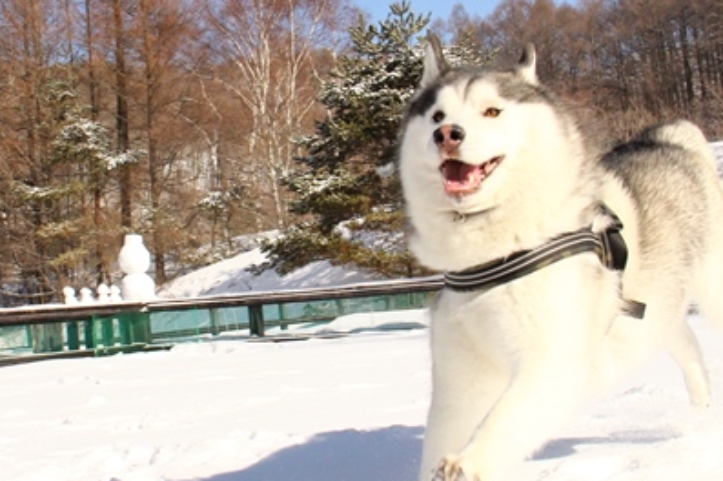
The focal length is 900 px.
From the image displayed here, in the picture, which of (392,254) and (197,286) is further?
(197,286)

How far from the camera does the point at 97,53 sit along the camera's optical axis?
31589mm

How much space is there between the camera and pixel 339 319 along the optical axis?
1552 centimetres

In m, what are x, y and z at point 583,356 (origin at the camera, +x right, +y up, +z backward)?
(0.69, -0.36, -2.95)

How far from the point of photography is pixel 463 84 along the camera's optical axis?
10.1 ft

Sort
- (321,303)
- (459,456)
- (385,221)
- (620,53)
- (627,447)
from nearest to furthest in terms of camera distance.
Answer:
(459,456), (627,447), (321,303), (385,221), (620,53)

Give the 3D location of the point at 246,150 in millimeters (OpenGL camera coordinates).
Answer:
(-4432, 3475, -34405)

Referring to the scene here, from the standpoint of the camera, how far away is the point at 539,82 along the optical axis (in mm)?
3448

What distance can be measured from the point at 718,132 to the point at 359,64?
25.9 m

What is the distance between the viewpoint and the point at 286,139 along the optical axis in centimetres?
3258

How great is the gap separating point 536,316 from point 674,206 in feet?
4.92

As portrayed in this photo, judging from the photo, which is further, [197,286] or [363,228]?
[197,286]

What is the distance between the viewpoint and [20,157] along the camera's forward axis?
30253 mm

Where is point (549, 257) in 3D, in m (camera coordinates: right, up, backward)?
(0.57, -0.05, -2.87)

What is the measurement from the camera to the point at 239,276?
1213 inches

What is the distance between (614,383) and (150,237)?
28967mm

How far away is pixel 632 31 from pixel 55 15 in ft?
149

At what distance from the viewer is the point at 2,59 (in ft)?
97.5

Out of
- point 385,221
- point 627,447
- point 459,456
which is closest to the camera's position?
point 459,456

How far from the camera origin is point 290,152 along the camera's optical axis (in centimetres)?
3266

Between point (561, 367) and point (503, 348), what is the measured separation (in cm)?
17

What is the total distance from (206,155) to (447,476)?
1405 inches

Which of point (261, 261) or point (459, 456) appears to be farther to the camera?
point (261, 261)
